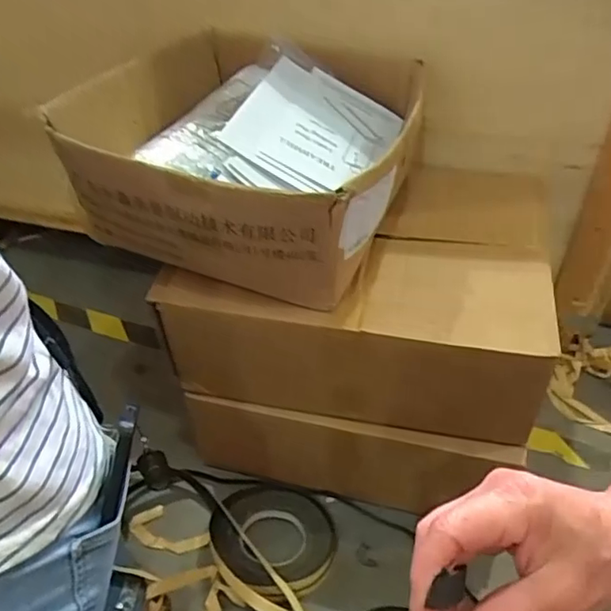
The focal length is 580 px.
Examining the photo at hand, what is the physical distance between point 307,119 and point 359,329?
0.269 metres

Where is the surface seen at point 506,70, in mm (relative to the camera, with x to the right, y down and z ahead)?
(310, -362, 888)

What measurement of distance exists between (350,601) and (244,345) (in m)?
0.350

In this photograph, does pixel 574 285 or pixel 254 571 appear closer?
pixel 254 571

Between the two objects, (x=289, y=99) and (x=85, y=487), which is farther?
(x=289, y=99)

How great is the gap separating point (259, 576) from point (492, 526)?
0.554 meters

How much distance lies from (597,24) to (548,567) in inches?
30.97

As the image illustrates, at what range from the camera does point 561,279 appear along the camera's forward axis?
914 mm

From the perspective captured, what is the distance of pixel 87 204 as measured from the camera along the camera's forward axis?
0.649 m

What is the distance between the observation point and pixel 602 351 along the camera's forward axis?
3.323ft

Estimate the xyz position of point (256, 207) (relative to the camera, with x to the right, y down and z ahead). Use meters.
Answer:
(-0.045, -0.091, 0.540)

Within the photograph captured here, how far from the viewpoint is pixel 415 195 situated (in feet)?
2.559

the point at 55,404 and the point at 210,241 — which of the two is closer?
the point at 55,404

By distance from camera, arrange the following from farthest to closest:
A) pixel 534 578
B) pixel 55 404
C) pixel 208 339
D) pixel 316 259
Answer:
pixel 208 339 > pixel 316 259 > pixel 55 404 > pixel 534 578

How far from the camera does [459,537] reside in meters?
0.253

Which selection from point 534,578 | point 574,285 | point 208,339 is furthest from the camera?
point 574,285

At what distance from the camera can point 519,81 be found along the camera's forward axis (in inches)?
35.63

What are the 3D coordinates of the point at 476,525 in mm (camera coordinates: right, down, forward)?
(74, 96, 252)

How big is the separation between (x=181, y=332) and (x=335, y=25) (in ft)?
1.668

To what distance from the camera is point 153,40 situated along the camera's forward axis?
1.003 m

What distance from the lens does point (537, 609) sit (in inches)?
9.82

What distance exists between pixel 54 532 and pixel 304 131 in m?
0.497

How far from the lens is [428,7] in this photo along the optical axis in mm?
774
